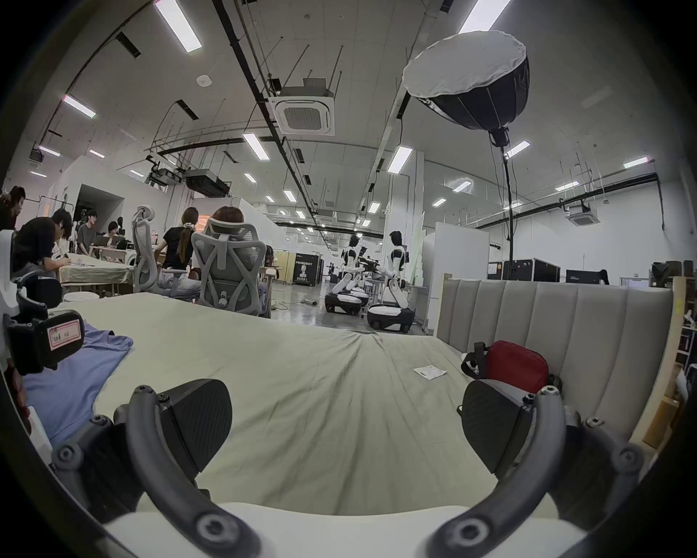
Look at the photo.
Query: Find out if the point at (304, 165) is farther than 300 centimetres from the camera
Reply YES or NO.
Result: YES.
Query: Between the point at (468, 259) and the point at (300, 131), how far is it (cm)? Round it. Write numbers in words.
Result: Three hundred sixty-three centimetres.
Query: What's the depth to the point at (207, 215) (cm)? Round it. Write numbers in words.
Result: Five hundred ninety-five centimetres.
Query: I'd like the distance from the camera to the point at (468, 259). In cm, please. Round it. Write numbers in words.
Result: Two hundred ninety-two centimetres.
Query: How far is it from the point at (304, 165) over to the point at (506, 262) (cm)? Round it. Write numbers in words.
Result: Six hundred seventy-three centimetres.
